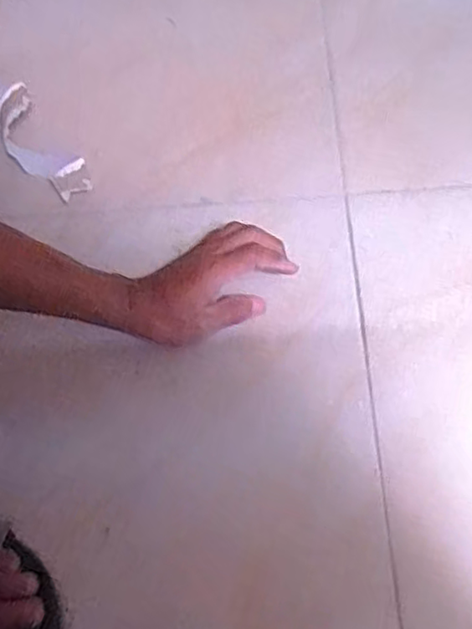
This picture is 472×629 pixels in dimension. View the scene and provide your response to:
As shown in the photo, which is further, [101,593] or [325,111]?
[325,111]

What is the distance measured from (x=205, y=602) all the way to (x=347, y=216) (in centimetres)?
34.5

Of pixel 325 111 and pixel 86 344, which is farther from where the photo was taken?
pixel 325 111

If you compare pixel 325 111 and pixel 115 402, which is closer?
pixel 115 402

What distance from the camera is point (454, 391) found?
1.696 feet

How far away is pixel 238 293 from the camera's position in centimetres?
52.8

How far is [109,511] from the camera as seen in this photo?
498mm

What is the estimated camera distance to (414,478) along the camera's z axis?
49.6cm

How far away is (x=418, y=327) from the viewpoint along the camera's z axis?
1.798 ft

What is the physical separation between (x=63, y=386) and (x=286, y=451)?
0.630 ft

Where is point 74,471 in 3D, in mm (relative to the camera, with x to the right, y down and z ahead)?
(-126, 122, 511)

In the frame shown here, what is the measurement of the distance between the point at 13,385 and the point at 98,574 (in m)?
0.163

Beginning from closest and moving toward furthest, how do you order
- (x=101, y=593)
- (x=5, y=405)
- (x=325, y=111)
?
(x=101, y=593) < (x=5, y=405) < (x=325, y=111)

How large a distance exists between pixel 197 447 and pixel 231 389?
53mm

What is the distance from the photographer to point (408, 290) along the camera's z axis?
0.559 m

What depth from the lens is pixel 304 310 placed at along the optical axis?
53.5 cm

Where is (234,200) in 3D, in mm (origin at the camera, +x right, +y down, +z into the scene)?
(-1, -113, 617)

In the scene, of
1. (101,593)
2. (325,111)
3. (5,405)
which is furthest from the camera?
(325,111)

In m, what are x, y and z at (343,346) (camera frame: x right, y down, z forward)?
(0.089, 0.026, 0.529)

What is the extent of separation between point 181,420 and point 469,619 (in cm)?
25.0

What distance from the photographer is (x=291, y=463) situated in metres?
0.503

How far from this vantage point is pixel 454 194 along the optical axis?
1.961 feet

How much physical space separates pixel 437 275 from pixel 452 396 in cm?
11.1
